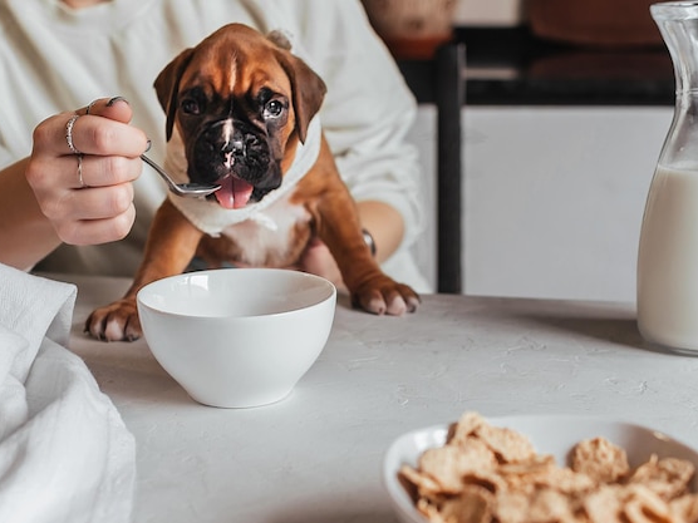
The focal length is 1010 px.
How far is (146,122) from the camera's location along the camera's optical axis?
3.81 ft

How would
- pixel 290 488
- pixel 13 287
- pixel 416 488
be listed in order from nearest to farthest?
pixel 416 488
pixel 290 488
pixel 13 287

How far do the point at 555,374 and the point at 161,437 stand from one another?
0.95 feet

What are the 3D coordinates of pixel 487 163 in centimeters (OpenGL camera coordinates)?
(29, 20, -208)

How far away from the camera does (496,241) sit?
213 cm

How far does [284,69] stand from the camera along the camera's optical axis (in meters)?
0.81

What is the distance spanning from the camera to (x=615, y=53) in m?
2.25

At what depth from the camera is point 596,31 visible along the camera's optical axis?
226 cm

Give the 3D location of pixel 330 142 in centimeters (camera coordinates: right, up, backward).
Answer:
(-2, 15, -124)

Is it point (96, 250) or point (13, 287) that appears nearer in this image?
point (13, 287)

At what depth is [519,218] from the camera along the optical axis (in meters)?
2.09

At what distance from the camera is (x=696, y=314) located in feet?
2.51

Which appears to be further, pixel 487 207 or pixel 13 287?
pixel 487 207

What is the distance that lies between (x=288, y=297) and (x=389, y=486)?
0.29 metres

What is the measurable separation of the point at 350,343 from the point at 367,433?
19 cm

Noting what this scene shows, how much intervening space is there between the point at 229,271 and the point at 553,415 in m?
0.29

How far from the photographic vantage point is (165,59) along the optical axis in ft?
3.82

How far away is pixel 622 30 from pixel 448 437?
192 centimetres

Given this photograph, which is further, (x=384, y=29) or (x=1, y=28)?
(x=384, y=29)

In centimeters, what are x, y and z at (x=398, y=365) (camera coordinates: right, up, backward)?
(4, -8, -75)

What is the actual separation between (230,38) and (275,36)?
0.28 ft

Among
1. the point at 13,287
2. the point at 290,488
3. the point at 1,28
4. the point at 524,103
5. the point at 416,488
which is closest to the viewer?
the point at 416,488

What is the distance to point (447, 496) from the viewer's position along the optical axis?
1.49 ft
